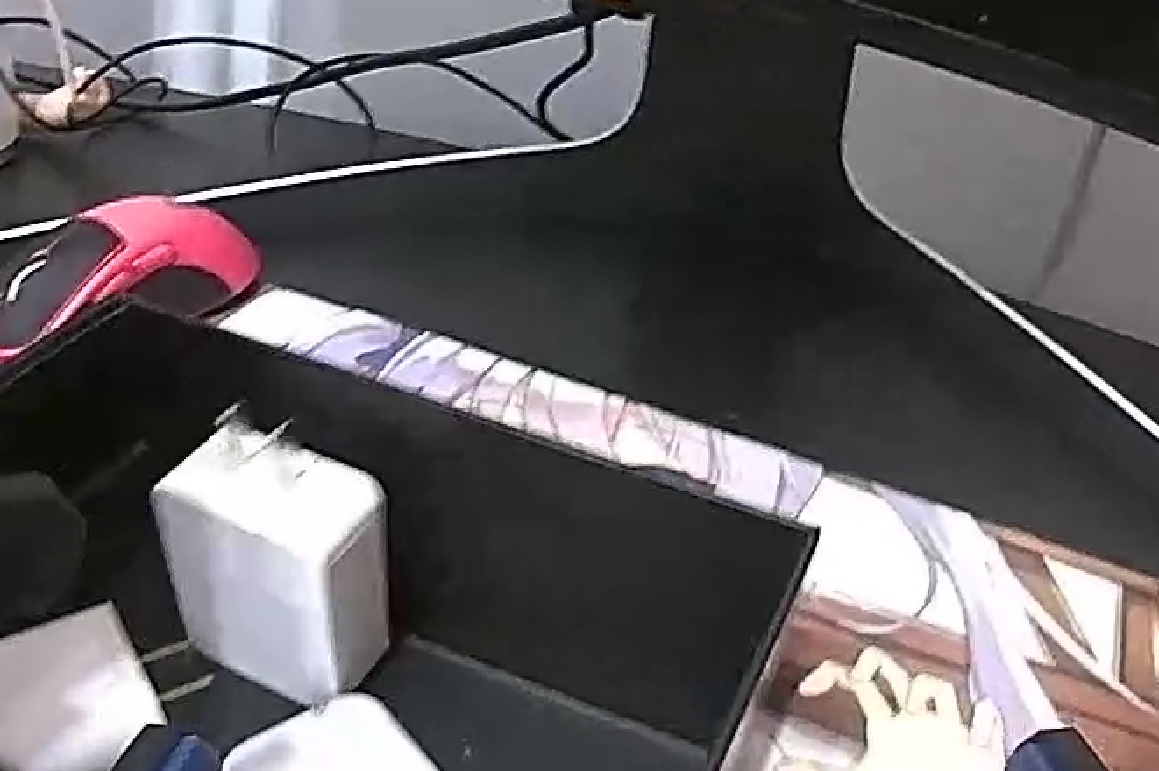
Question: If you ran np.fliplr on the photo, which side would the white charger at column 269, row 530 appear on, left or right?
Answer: Right.

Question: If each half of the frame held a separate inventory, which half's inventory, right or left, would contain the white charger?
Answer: Left.

